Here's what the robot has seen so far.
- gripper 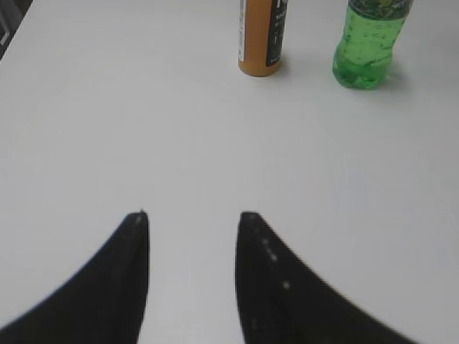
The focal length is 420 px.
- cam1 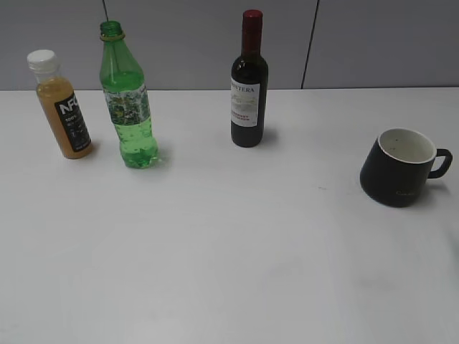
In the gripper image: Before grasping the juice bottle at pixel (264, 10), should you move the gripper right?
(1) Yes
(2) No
1
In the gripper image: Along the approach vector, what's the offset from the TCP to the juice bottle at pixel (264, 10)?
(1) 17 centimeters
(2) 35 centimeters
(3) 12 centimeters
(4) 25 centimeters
2
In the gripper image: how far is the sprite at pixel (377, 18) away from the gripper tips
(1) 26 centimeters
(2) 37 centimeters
2
